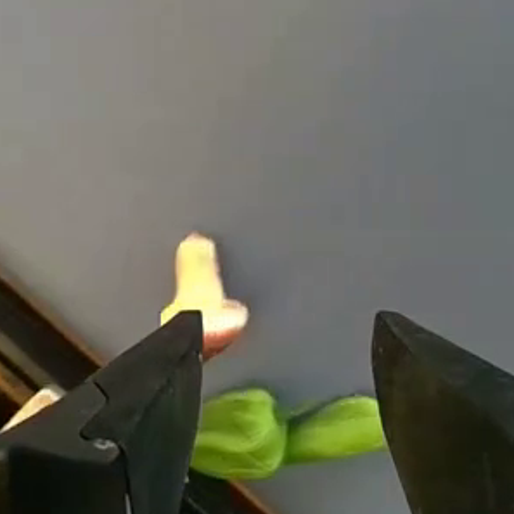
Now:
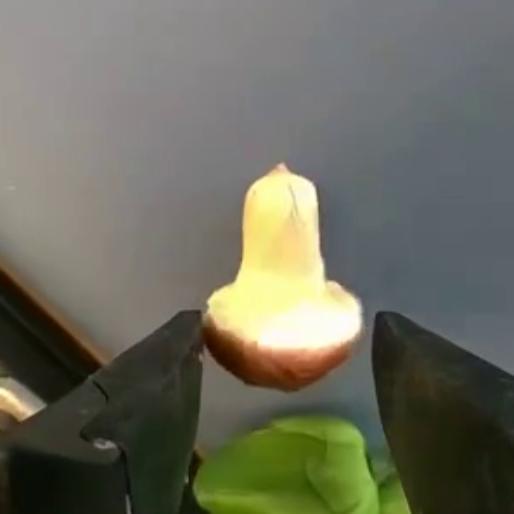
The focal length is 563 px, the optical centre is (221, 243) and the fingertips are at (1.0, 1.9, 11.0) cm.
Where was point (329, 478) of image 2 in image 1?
[249, 420]
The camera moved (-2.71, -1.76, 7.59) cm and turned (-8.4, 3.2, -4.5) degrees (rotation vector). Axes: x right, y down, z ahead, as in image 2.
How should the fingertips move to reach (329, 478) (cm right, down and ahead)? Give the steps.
Same point in image 1: (249, 420)
Lens distortion: small
With the camera's turn undone = (249, 420) rotated by (8.4, -3.2, 4.5) degrees = (207, 333)
Disparity in y = 333 − 478 = -145 px
Pixels from centre = 333 − 243 = 90 px
Depth = (focal length × move down − pixels from centre × move ahead) / disparity = (563 × (-1.76) − 90 × 7.59) / (-145) = (-990.88 − 683.1) / (-145) = -1673.98 / (-145) = 11.5 cm
Right of the camera = (x − centre x) × depth / focal length = (329 − 221) × 11.5 / 563 = 2.2 cm
Down from the camera = (y − centre y) × depth / focal length = (478 − 243) × 11.5 / 563 = 4.8 cm
From the fingertips = (right, down, depth) − fingertips = (2.2, 4.8, 11.5) − (1.0, 1.9, 11.0) = (1.2, 2.9, 0.5) cm
Between the fingers? no
